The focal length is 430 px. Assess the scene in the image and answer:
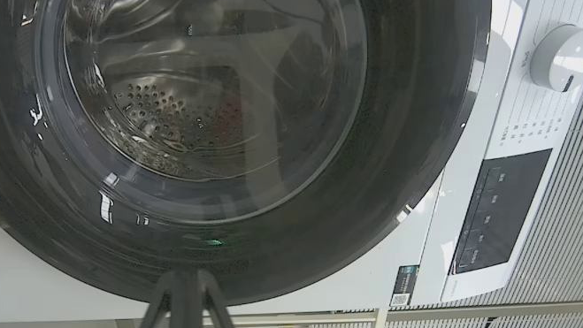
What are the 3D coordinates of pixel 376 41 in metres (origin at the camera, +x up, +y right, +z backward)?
(0.103, 0.071, -0.414)

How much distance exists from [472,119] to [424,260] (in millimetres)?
173

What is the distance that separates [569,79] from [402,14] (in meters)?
0.164

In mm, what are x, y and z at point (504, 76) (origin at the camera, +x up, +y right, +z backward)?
(77, 194, -457)

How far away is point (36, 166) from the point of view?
1.305 feet

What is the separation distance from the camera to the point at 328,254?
18.20 inches

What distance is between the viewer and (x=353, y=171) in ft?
1.482

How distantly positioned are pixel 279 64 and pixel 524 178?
283mm

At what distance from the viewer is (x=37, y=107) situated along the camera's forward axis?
0.403 metres

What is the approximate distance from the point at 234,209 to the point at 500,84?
0.922 feet

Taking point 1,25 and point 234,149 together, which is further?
point 234,149

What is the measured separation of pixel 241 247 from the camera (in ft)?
1.538

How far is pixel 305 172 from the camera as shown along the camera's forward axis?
18.42 inches

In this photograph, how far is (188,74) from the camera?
450 millimetres

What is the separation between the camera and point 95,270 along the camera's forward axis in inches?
17.29

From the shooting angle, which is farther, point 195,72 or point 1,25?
point 195,72

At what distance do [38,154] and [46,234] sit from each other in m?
0.087

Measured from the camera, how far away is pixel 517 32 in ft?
1.454

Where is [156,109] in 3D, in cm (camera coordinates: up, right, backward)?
(5.9, -14.1, -45.7)

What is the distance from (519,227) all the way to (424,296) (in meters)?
0.131

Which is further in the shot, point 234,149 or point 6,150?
point 234,149
